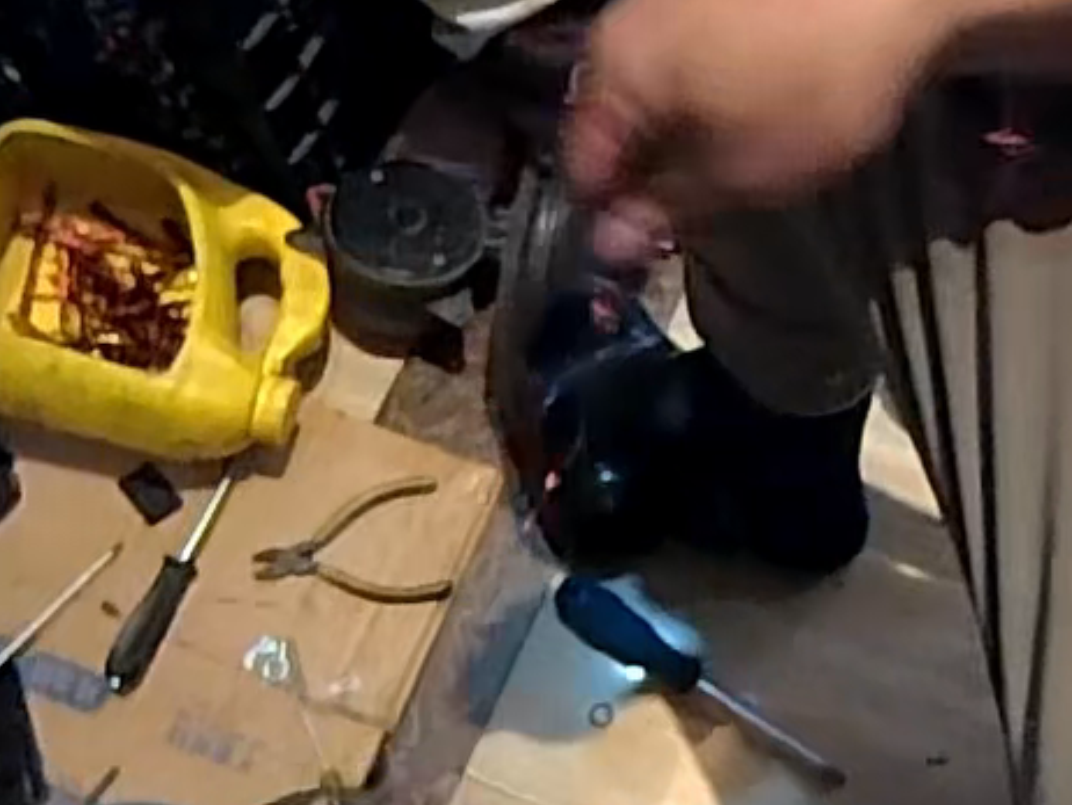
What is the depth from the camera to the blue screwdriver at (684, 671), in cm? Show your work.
Opposite edges: (553, 595), (845, 774)
Actual size parallel to the image plane ≈ 20.3 cm
Size in pixels = √((845 − 553)² + (774 − 595)²) = 342 px
Focal length ≈ 1320 px
Depth = focal length × actual size ÷ size in pixels = 1320 × 20.3 ÷ 342 = 78.4 cm
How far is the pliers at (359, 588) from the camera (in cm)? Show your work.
Opposite edges: (255, 576), (437, 482)
Actual size parallel to the image plane ≈ 12.6 cm
Size in pixels = √((437 − 255)² + (576 − 482)²) = 205 px
Depth = focal length × actual size ÷ size in pixels = 1320 × 12.6 ÷ 205 = 81.1 cm
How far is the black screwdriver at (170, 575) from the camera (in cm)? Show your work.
Opposite edges: (229, 468), (111, 692)
Actual size parallel to the image plane ≈ 15.3 cm
Size in pixels = √((229 − 111)² + (692 − 468)²) = 253 px
Depth = focal length × actual size ÷ size in pixels = 1320 × 15.3 ÷ 253 = 79.8 cm
